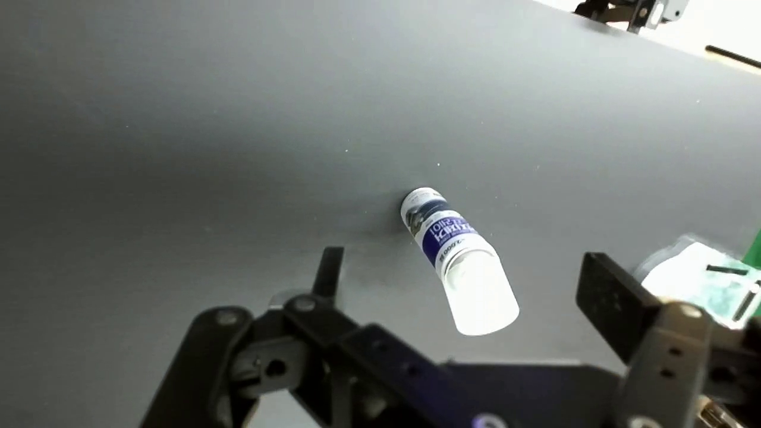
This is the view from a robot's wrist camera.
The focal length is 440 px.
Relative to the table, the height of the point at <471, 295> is 19.7 centimeters.
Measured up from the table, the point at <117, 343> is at 0.0 centimeters.
